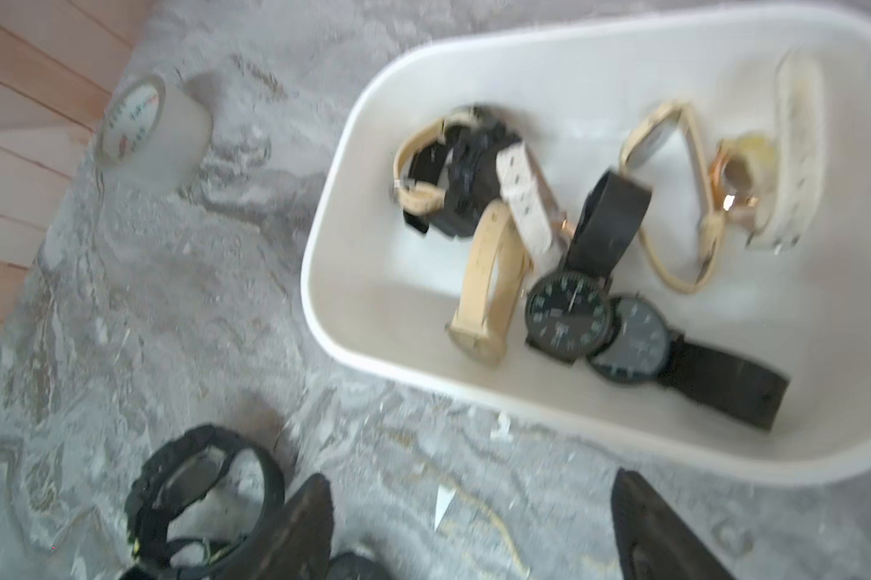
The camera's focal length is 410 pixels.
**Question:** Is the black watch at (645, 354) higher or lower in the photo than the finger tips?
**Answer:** higher

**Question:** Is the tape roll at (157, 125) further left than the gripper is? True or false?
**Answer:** true

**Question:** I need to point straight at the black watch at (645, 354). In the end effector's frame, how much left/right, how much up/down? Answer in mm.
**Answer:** right 77 millimeters, down 32 millimeters

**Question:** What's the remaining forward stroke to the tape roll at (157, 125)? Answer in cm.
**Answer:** about 31 centimeters

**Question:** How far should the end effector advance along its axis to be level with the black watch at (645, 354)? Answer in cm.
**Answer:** about 9 centimeters

